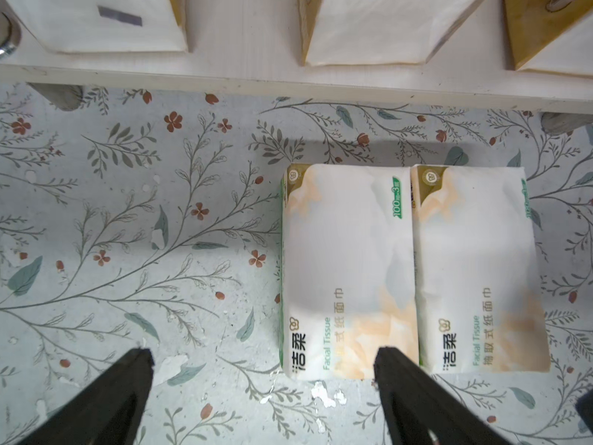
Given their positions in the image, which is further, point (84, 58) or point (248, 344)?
point (248, 344)

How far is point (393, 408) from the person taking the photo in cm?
9.1

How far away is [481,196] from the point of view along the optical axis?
0.608ft

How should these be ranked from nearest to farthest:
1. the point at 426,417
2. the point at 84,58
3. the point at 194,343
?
the point at 426,417 < the point at 84,58 < the point at 194,343

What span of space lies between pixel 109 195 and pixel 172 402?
166 mm

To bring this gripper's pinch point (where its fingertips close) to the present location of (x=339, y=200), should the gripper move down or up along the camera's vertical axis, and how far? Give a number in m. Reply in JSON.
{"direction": "up", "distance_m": 0.064}

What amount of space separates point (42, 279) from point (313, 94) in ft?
0.82

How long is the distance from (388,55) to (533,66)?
0.10m

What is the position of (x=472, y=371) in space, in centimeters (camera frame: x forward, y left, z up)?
(17.1, -11.0, -8.8)

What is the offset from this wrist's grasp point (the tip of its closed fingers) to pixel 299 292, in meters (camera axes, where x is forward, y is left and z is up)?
(0.061, -0.011, 0.009)

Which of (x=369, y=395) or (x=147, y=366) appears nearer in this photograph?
(x=147, y=366)

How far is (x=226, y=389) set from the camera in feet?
0.64

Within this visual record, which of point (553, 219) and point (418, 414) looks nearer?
point (418, 414)

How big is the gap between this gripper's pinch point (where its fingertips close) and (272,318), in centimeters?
11.6

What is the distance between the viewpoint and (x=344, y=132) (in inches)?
9.28

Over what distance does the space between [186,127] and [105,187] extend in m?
0.08

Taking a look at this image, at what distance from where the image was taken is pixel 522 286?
0.594ft

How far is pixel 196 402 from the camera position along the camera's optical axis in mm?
191

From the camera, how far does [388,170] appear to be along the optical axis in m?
0.18

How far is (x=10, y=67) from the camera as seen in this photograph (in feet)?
0.44

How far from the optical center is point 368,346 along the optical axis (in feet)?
0.52

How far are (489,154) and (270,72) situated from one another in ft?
0.74

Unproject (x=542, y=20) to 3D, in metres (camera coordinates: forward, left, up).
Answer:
(0.166, -0.146, 0.113)

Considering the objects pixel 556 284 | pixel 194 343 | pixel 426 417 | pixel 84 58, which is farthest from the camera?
pixel 556 284

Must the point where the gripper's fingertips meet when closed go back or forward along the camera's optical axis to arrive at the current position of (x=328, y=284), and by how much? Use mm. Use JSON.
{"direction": "forward", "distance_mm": 64}

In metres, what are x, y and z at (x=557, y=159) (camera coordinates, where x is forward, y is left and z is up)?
(0.270, -0.251, 0.057)

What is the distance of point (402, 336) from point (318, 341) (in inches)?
2.15
